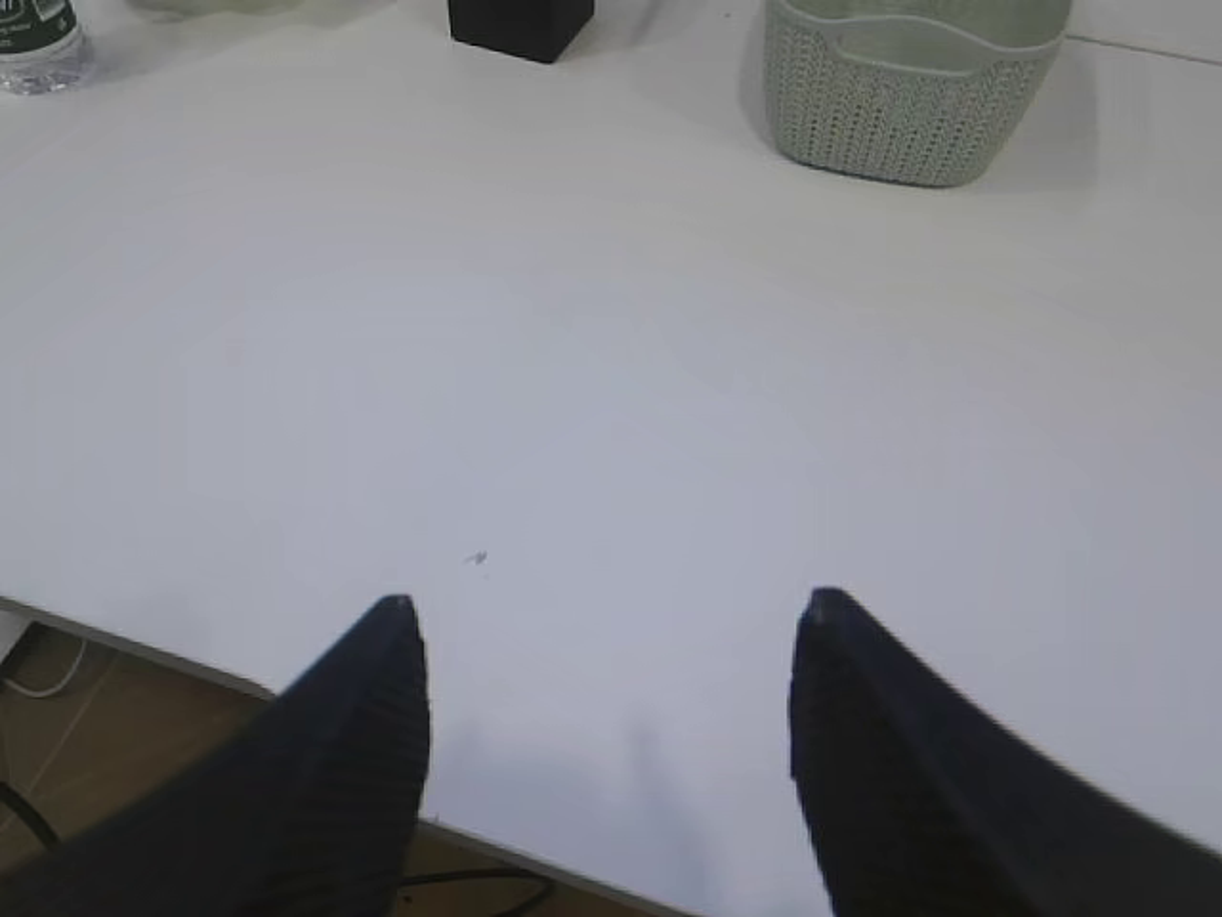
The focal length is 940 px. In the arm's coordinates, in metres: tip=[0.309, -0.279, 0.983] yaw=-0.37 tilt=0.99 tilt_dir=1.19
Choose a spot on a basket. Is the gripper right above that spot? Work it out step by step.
Basket: at (913, 86)
Going straight down, the gripper lands at: (582, 859)
Gap right in the picture: about 0.166 m
Gap up in the picture: about 0.347 m
Picture right, in the arm's axes = (cos(yaw), sin(yaw)) = (cos(-0.37), sin(-0.37)) = (0.932, -0.362)
Picture up, in the arm's axes = (-sin(yaw), cos(yaw)) = (0.362, 0.932)
Move = gap right * picture right + gap up * picture up = 0.166 * (0.932, -0.362) + 0.347 * (0.362, 0.932) = (0.280, 0.263) m
Goal = tip + move = (0.309, -0.279) + (0.280, 0.263) = (0.589, -0.016) m
Distance to move = sqrt(0.280^2 + 0.263^2) = 0.384 m
Lined up (within 0.02 m)? 0.384 >= 0.02, so no
